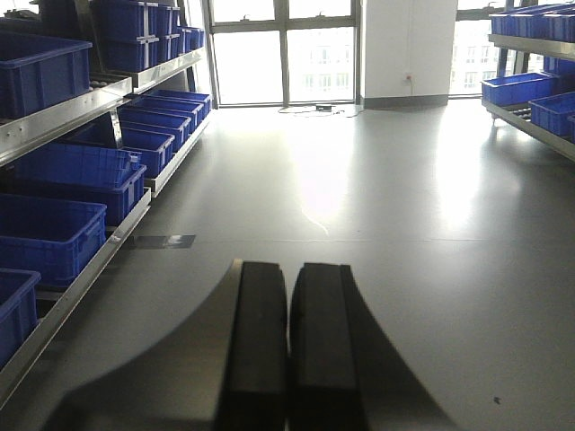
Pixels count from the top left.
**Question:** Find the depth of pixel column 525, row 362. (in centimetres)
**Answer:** 128.1 cm

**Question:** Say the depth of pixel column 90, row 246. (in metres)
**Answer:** 2.041 m

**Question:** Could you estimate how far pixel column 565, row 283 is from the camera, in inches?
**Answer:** 57.9 in

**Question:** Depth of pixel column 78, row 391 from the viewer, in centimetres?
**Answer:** 6.4 cm

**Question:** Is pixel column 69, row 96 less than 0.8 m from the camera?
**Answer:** nope

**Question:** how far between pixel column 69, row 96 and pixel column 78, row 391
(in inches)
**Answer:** 82.8 in

